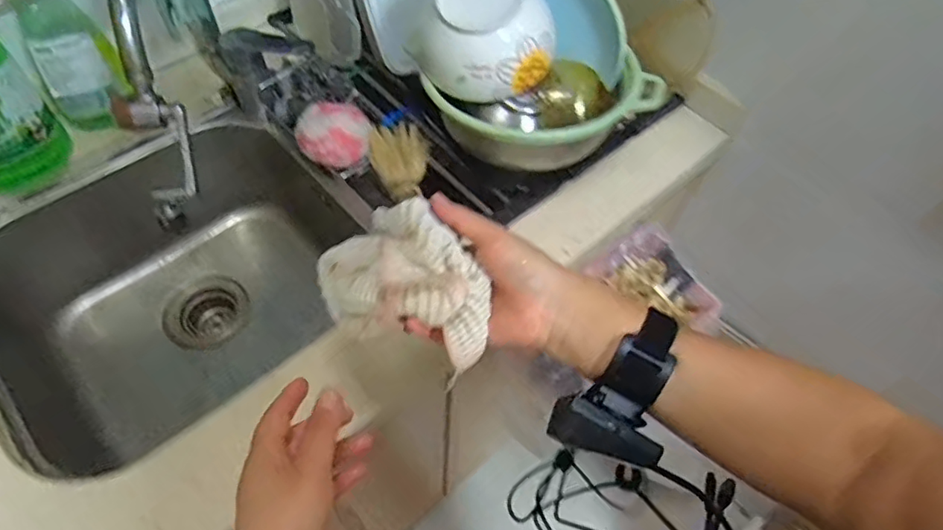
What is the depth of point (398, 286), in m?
0.38
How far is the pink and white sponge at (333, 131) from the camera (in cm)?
73.6
